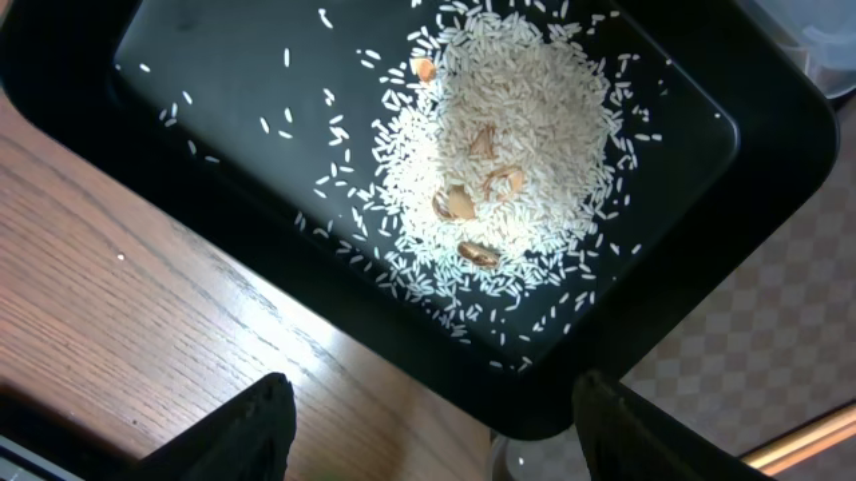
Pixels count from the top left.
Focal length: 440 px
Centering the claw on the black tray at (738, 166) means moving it 5.6 inches to the right and 0.6 inches up.
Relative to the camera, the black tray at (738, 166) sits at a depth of 7.9 inches.
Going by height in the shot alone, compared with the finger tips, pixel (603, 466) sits lower.
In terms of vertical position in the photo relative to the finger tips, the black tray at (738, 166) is further up.
